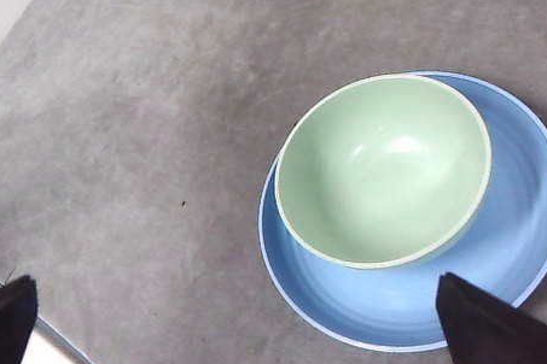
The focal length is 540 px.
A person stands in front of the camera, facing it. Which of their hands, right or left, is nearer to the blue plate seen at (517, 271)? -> left
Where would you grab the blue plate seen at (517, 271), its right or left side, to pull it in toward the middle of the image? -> left
